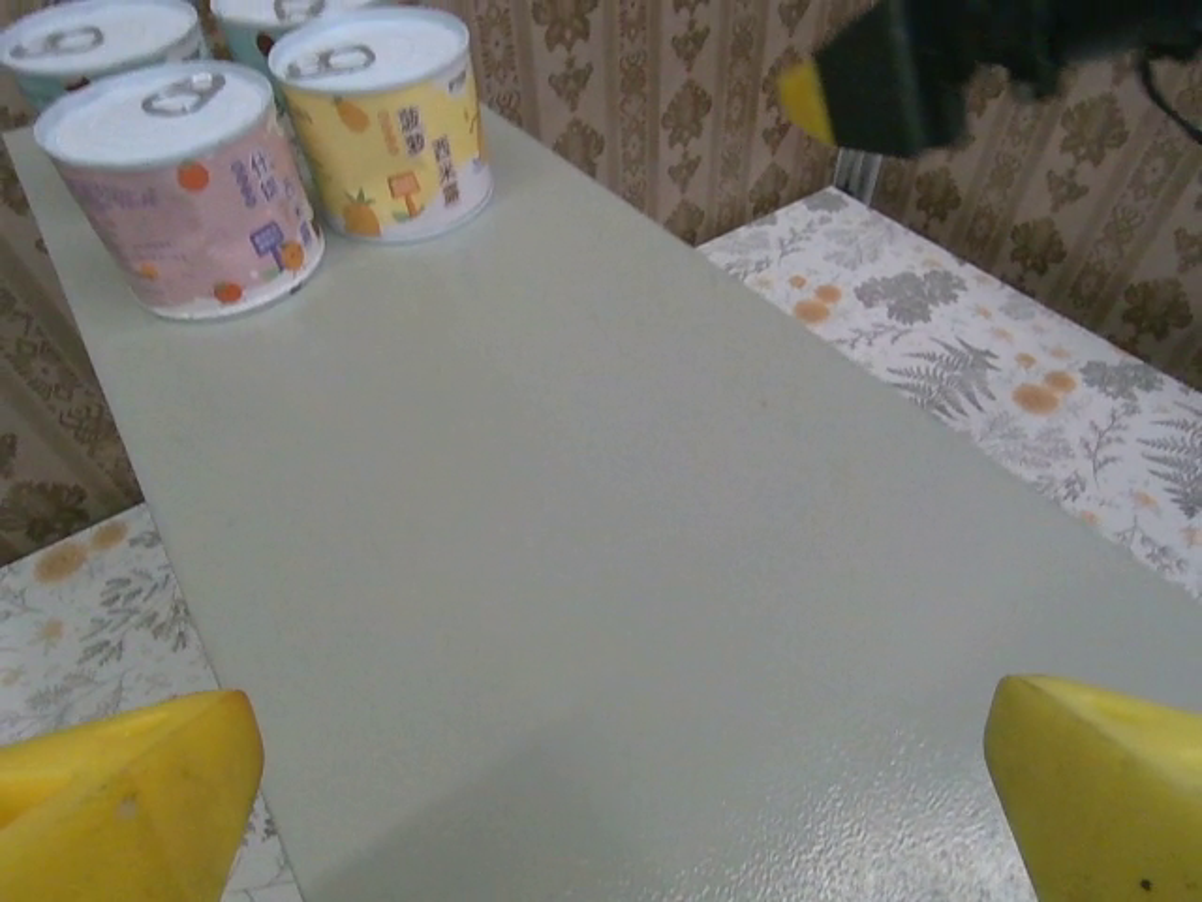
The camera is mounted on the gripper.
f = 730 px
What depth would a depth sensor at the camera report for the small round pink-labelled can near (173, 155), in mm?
227 mm
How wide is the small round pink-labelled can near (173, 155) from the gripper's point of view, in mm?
69 mm
